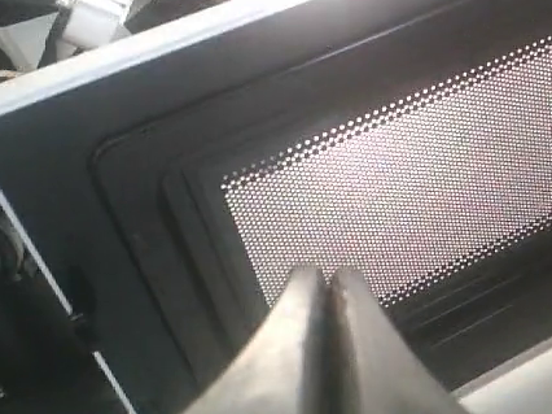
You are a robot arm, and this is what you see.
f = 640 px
Q1. Of the point at (309, 60) and the point at (266, 255), which sits deeper in the scene?
A1. That's the point at (266, 255).

Q2. I need to know if the point at (210, 240) is closer than 20 cm to the camera.
A2. No

Q3. Relative to the camera, is the point at (393, 338) farther off than the point at (380, 139)?
A3. No

Q4. For the log: distance between the point at (380, 139) and the point at (393, 338)?
A4. Straight line: 19.0 cm.

Q5. How far into the scene is the point at (126, 195), counting from the camera?
A5. The camera is 24.5 cm from the point at (126, 195).

Q6. What's the depth to the point at (451, 87)?
A6. Somewhere near 26.9 cm.

Q7. need distance the point at (309, 60) to the point at (266, 255)
A7. I'd say 9.2 cm.

